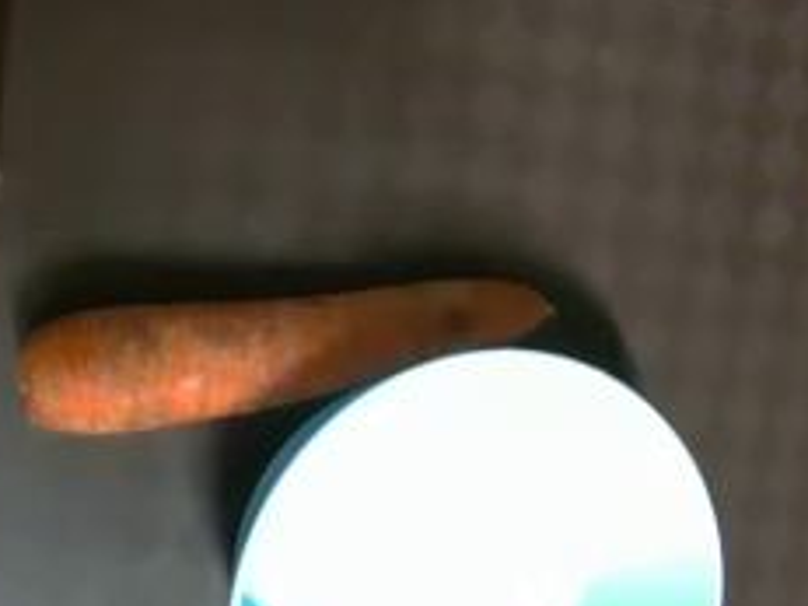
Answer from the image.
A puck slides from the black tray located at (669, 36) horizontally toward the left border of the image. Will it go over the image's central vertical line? Yes.
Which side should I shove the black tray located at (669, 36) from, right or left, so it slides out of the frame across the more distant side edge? Right.
